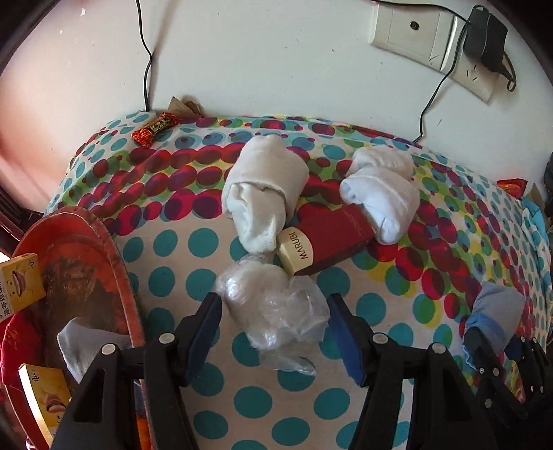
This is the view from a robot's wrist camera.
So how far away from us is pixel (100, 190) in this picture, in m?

About 0.19 metres from the camera.

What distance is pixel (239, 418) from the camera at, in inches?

I'd say 4 inches.

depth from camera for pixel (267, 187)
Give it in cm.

13 centimetres from the camera.

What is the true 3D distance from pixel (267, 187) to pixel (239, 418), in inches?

approx 6 inches

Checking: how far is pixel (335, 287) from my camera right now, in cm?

About 14 centimetres from the camera.

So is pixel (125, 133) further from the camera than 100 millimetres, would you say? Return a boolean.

True

